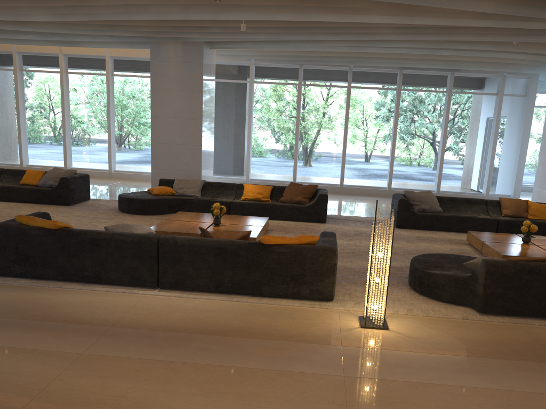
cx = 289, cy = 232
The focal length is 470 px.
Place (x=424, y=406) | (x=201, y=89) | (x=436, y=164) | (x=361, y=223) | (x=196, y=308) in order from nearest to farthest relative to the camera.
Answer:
(x=424, y=406) < (x=196, y=308) < (x=361, y=223) < (x=201, y=89) < (x=436, y=164)

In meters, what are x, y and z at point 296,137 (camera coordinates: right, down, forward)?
(0.21, -2.70, 13.50)

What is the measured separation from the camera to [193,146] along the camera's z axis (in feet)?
37.1

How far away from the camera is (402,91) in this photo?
1324 cm

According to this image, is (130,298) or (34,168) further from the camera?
(34,168)

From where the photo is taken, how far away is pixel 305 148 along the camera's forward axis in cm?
1376

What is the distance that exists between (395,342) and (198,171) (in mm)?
8315

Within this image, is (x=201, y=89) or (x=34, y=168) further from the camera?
(x=34, y=168)

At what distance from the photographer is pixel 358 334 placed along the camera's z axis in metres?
4.25

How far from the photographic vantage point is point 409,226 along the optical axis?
8.99 m

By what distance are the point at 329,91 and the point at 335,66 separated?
696 mm

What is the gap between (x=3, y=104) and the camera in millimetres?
14128

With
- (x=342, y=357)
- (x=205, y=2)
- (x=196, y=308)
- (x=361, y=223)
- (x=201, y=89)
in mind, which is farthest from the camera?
(x=201, y=89)

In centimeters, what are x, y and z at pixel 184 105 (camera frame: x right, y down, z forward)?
(-247, -297, 1113)

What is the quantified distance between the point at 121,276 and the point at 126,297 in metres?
0.32

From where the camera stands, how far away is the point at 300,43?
1010 cm

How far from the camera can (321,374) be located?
11.5 ft

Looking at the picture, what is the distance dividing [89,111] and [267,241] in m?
11.4

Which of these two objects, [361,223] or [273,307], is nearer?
[273,307]

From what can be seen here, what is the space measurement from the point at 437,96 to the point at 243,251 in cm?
1032

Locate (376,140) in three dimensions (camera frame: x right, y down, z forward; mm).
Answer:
(2507, -2613, 13572)

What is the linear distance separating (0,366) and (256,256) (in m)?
2.39

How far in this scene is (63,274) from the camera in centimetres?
507
